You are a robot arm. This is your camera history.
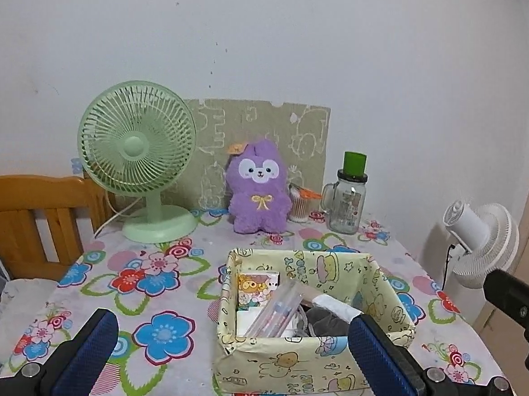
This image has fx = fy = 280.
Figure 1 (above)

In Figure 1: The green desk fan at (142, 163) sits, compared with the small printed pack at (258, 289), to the left in the photo.
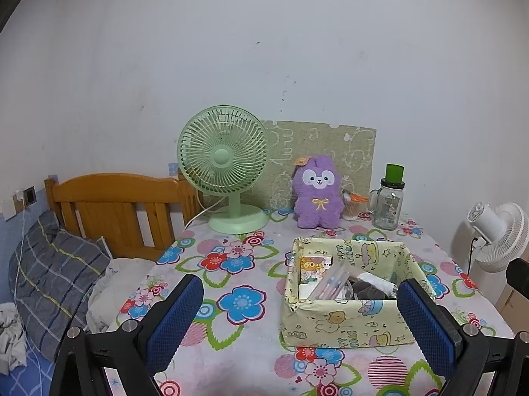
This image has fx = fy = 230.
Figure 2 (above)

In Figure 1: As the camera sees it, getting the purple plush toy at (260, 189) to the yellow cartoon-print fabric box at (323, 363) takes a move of 0.024 m to the right, 0.213 m down and 0.363 m back.
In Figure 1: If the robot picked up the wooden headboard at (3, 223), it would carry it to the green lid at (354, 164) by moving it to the right in the frame.
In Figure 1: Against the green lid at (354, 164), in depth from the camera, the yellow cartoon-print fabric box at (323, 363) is closer.
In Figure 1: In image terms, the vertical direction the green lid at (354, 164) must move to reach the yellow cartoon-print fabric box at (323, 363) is down.
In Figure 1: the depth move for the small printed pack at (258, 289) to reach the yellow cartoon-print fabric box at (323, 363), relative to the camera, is closer
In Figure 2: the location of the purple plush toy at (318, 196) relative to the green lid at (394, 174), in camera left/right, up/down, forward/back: 0.212 m to the left, 0.065 m down and 0.028 m forward
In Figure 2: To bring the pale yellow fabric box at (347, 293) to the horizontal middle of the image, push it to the left.
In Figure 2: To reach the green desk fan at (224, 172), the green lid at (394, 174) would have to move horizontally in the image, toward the left.
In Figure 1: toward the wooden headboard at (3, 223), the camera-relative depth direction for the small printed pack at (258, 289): farther
